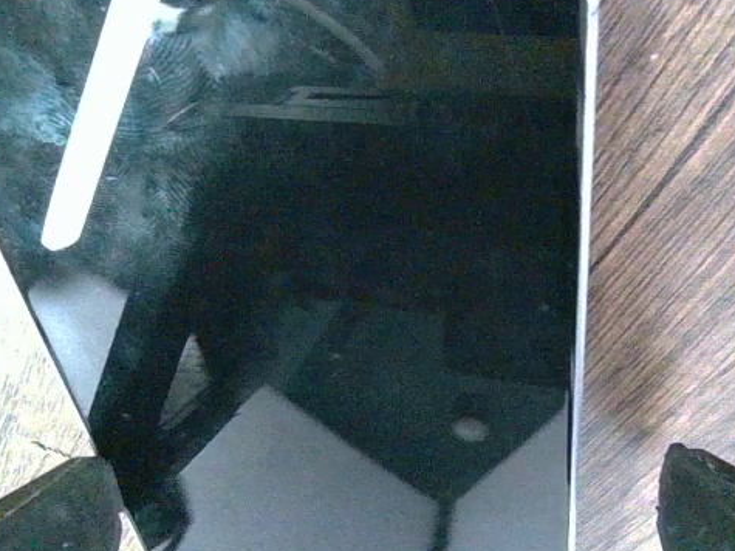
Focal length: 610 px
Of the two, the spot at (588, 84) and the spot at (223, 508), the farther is the spot at (223, 508).
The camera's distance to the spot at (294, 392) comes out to 8.4 cm.
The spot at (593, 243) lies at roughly 8.0 cm from the camera.
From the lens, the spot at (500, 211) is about 6.9 cm away.
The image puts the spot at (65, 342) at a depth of 8.3 cm.
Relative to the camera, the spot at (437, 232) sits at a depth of 7.0 cm.
